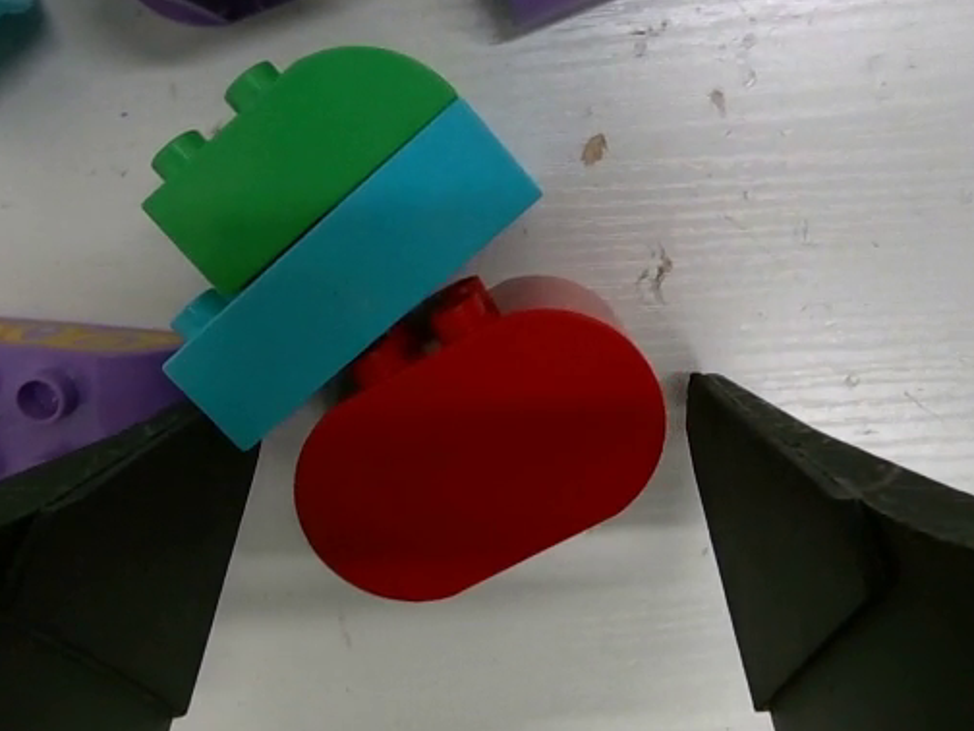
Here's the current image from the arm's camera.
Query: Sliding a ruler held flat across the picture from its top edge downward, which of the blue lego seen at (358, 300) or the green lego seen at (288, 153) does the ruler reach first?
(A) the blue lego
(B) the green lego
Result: (B)
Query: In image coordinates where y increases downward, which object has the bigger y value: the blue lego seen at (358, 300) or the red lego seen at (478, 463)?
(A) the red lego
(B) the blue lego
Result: (A)
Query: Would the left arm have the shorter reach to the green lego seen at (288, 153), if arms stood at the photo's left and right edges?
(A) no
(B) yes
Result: (B)
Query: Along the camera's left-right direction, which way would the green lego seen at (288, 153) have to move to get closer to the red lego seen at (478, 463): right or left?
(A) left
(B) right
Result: (B)
